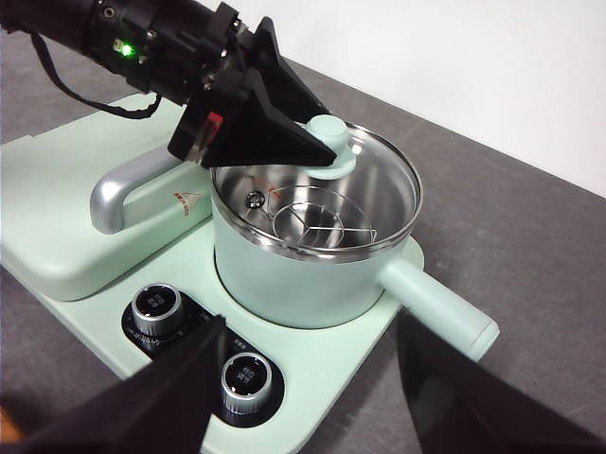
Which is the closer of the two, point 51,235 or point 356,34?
point 51,235

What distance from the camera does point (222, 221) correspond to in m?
0.296

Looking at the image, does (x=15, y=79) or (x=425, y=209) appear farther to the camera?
(x=15, y=79)

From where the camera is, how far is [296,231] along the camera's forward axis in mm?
361

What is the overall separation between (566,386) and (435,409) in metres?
0.367

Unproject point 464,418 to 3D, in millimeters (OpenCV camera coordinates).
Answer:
(28, 35, 79)

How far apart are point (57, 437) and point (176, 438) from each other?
0.026m

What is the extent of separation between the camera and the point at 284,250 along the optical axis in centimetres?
26.9

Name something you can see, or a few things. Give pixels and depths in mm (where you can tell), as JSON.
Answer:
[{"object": "wire rack", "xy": [312, 221]}, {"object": "small steamer", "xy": [303, 273], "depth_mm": 278}]

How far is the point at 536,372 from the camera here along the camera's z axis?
1.272ft

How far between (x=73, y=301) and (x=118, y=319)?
0.124 ft

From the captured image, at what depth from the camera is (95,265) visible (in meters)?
0.311

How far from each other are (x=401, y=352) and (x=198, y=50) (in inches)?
7.89

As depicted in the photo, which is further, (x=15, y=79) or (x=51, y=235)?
(x=15, y=79)

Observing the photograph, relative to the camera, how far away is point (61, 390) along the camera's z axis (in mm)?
325

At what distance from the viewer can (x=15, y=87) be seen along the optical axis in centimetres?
61.3

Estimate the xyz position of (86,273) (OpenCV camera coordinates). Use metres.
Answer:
(-0.161, 0.035, 0.308)

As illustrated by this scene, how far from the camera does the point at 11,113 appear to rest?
1.862ft
